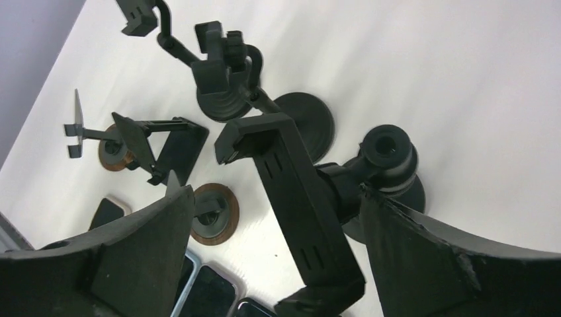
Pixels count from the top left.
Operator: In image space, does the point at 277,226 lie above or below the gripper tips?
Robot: The point at 277,226 appears below the gripper tips in the image.
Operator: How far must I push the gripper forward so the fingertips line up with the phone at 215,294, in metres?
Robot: The phone at 215,294 is 0.025 metres ahead.
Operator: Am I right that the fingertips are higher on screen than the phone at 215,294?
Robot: Yes.
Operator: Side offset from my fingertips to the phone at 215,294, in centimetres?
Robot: Maybe 8.8 centimetres to the left.
